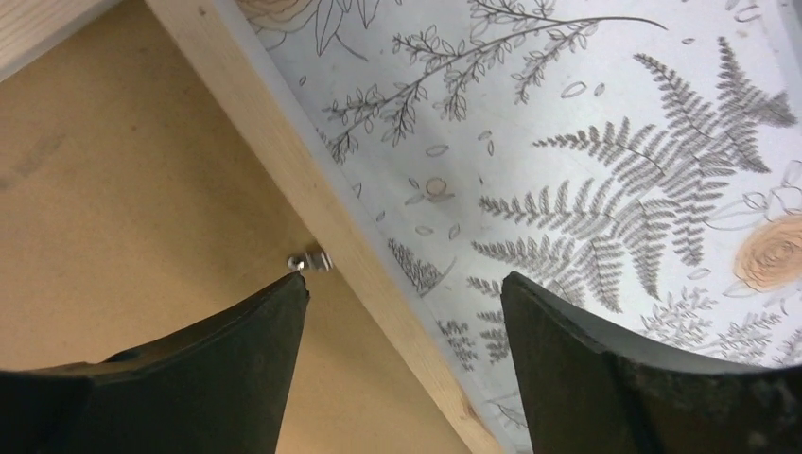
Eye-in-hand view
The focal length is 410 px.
[request] How much left-right adjustment before the fingers are lined up with the small silver metal turn-clip? Give it in cm.
[reply] Left: 3.4 cm
[request] In the direction the gripper is pointing, how far off is the small silver metal turn-clip? Give it in cm.
[reply] Around 1.0 cm
